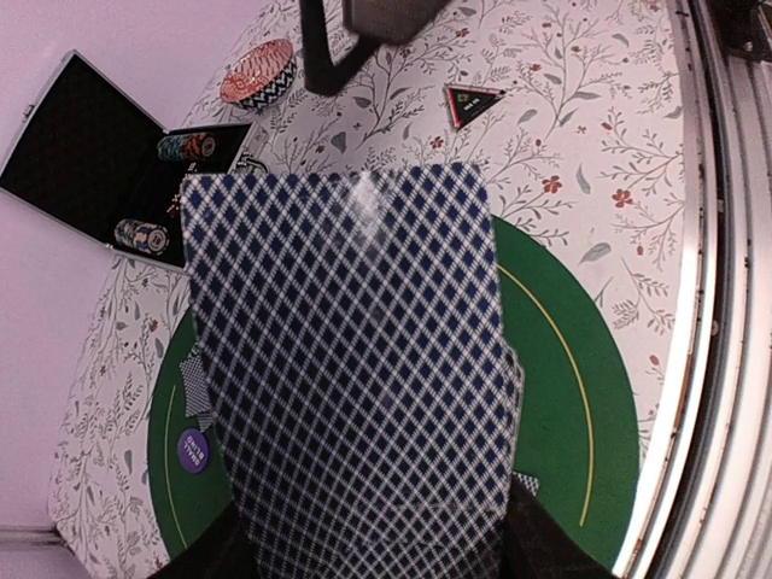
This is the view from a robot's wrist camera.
The along-axis distance from the fingertips to the purple disc works out to 20 cm.
The off-center distance of the purple disc from the gripper centerline is 20 cm left.
